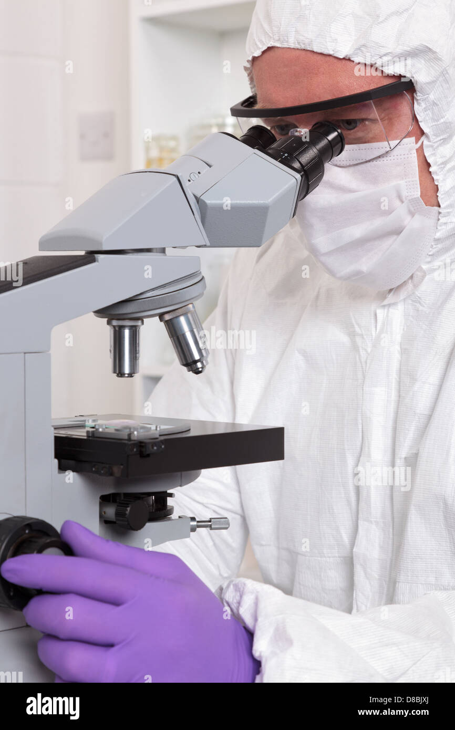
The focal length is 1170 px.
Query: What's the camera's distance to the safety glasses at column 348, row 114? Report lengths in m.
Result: Roughly 0.913 meters.
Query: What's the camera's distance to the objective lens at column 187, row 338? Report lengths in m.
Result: Roughly 0.746 meters.
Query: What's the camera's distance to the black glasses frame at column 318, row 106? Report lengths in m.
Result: Roughly 0.890 meters.
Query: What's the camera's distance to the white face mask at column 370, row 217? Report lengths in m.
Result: Roughly 0.961 meters.
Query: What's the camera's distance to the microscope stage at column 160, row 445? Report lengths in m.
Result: Roughly 0.728 meters.
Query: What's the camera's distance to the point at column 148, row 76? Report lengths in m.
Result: Roughly 1.367 meters.
